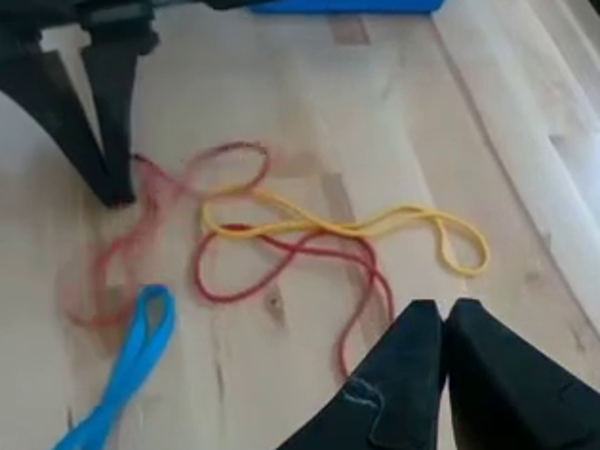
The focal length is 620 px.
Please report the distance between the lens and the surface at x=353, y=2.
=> Around 0.384 m.
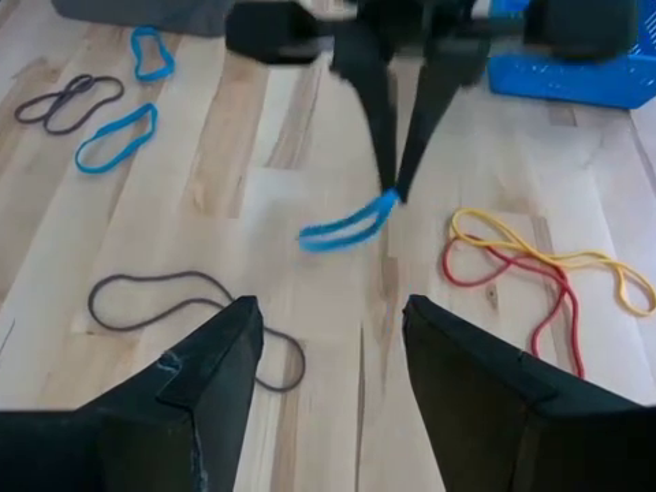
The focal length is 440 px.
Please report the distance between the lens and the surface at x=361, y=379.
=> Around 0.259 m.
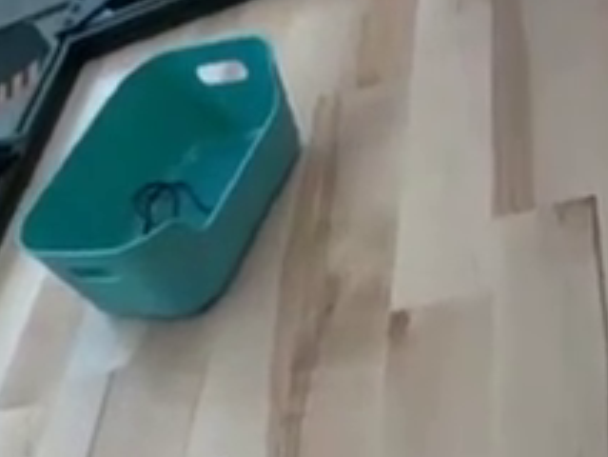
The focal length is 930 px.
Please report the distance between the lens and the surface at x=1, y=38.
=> Around 3.389 m.
